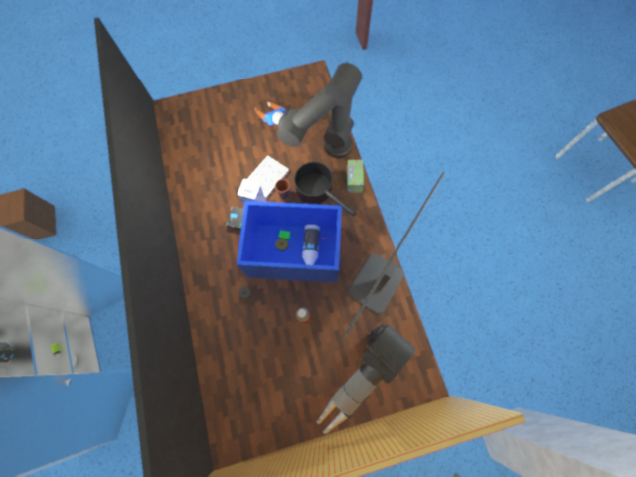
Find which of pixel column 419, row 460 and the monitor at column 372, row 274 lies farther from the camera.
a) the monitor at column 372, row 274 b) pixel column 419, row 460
b) pixel column 419, row 460

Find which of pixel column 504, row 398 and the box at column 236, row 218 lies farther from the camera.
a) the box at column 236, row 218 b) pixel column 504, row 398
b) pixel column 504, row 398

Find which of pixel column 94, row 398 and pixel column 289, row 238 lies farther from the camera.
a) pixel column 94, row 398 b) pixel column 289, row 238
a) pixel column 94, row 398

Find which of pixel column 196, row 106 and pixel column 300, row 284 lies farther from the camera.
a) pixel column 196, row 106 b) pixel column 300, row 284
a) pixel column 196, row 106

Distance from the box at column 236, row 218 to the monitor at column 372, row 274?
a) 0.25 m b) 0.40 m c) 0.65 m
c) 0.65 m

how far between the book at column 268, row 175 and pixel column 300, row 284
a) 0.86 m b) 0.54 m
b) 0.54 m

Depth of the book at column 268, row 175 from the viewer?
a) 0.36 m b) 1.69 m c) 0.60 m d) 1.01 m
b) 1.69 m

